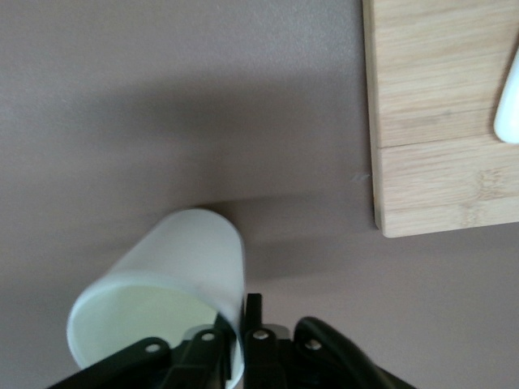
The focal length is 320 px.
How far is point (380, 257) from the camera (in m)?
0.20
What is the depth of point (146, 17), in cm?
15.7
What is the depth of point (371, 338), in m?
0.23
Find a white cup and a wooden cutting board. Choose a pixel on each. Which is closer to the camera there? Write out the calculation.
White cup: pixel (181, 277), depth ≈ 12.6 cm
Wooden cutting board: pixel (440, 54), depth ≈ 14.8 cm
Comparison: 12.6 < 14.8
Answer: white cup
